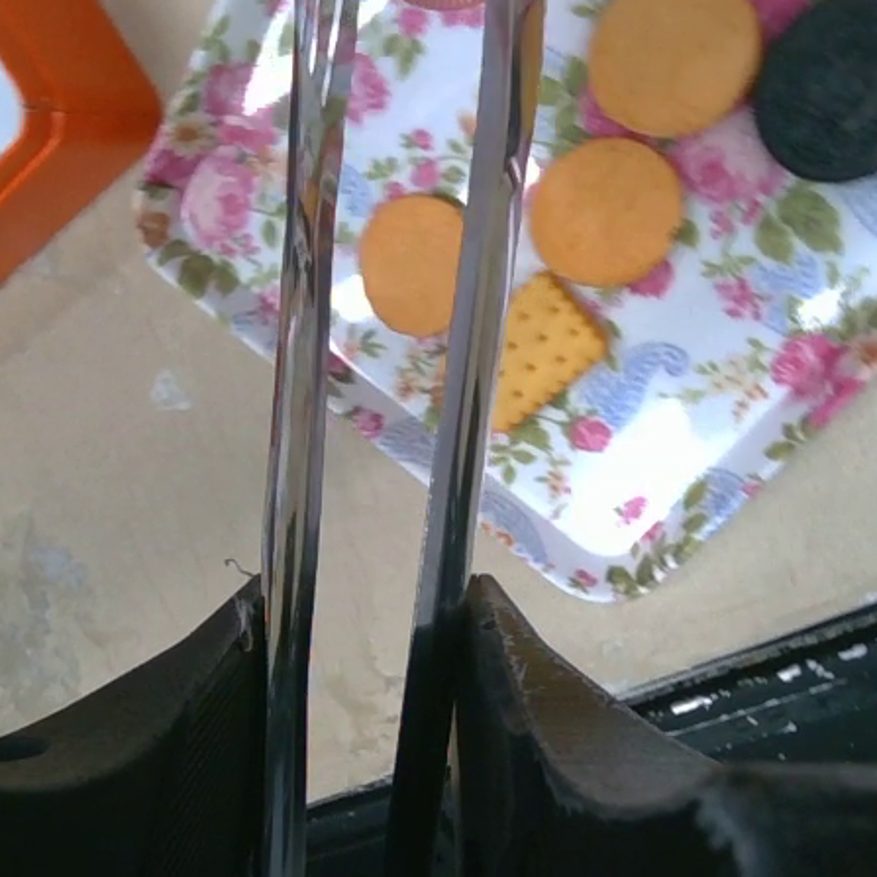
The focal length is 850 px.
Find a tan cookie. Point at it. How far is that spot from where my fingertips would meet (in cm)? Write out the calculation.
Where the fingertips would meet: at (382, 592), depth ~ 14.8 cm
Tan cookie: at (607, 205), depth ~ 23.7 cm
Ahead = object depth - fingertip depth = 23.7 - 14.8 = 8.9 cm
Right of the fingertips ~ 5.8 cm
Down from the fingertips ~ -9.4 cm
Distance = sqrt(ahead**2 + right**2 + down**2) = sqrt(8.9**2 + 5.8**2 + (-9.4)**2) = 14.2 cm
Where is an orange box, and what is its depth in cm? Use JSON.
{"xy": [81, 79], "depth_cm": 24.7}
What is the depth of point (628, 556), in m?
0.277
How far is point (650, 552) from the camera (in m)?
0.271
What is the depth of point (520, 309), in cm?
25.4
